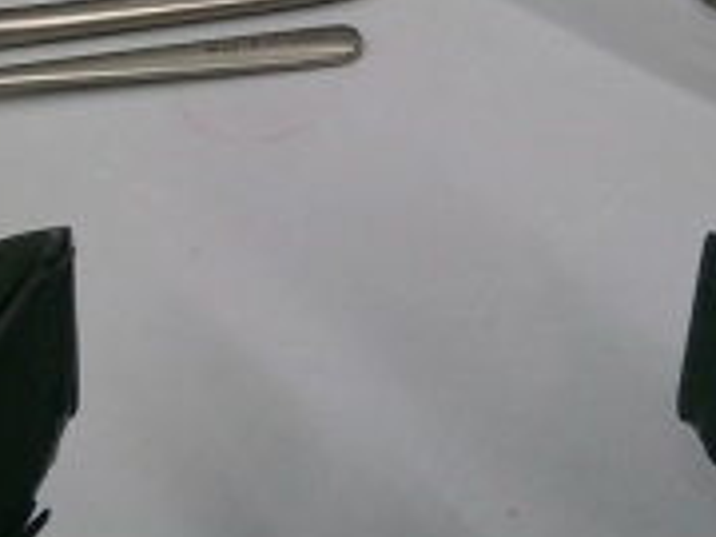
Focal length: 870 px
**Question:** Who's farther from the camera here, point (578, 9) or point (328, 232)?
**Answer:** point (578, 9)

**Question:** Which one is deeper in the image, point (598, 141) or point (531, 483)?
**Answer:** point (598, 141)

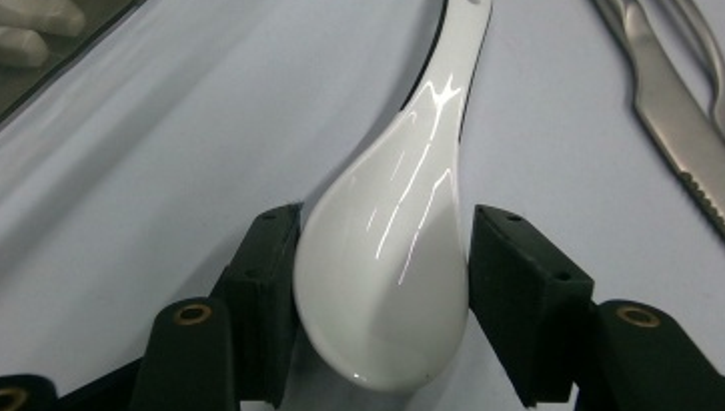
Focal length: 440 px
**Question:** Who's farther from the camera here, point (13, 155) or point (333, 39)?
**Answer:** point (333, 39)

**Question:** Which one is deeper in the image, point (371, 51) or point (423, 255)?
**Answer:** point (371, 51)

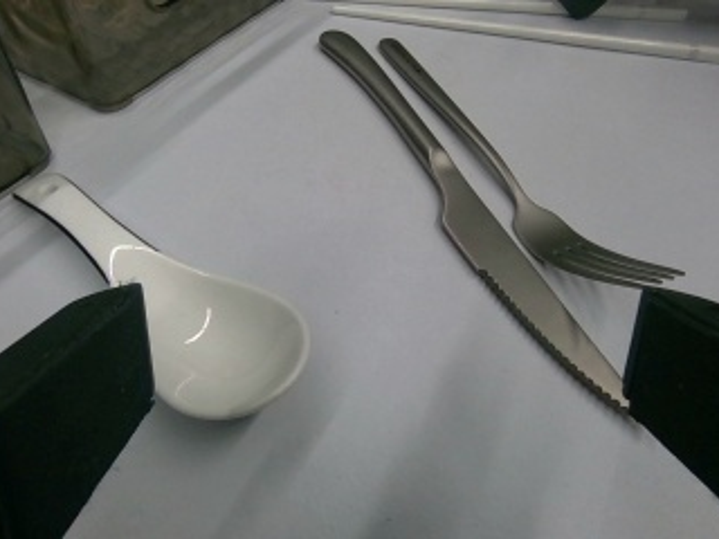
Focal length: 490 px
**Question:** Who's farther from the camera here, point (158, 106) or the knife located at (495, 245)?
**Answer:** point (158, 106)

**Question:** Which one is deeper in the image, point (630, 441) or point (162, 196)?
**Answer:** point (162, 196)

